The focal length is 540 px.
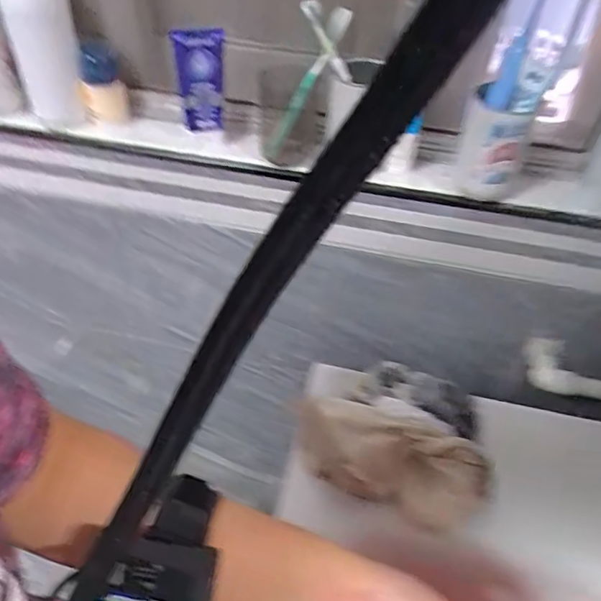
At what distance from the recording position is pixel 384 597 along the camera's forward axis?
1.125 ft

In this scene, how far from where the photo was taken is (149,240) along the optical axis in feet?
2.803

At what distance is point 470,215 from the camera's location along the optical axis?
2.340 feet

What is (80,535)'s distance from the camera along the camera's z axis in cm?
33.5

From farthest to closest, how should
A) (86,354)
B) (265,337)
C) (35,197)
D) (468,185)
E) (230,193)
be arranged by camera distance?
(86,354) > (265,337) > (35,197) > (230,193) > (468,185)

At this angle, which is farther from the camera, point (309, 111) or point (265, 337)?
point (265, 337)

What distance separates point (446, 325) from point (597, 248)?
0.799 feet

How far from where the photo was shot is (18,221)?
2.913 ft

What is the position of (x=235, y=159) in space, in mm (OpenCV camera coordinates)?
(-89, -193, 743)

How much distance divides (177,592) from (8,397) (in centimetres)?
14.0

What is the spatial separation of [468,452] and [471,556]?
0.114 m

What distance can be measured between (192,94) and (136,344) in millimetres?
536

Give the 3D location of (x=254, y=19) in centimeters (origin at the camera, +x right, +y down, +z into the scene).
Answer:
(-7.5, -46.5, 89.9)

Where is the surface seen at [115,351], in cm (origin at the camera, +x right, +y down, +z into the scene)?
(-37.2, 10.3, 109.4)

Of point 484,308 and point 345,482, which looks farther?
point 484,308

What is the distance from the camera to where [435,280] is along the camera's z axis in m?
0.803

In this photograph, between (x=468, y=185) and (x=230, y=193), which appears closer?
(x=468, y=185)

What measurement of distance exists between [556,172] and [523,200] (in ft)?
0.286

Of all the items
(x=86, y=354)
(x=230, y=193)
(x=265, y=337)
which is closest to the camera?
(x=230, y=193)

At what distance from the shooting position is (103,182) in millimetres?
788

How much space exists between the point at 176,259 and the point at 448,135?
45.2cm

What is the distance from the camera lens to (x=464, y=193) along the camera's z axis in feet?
2.305

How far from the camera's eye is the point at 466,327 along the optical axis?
854 mm
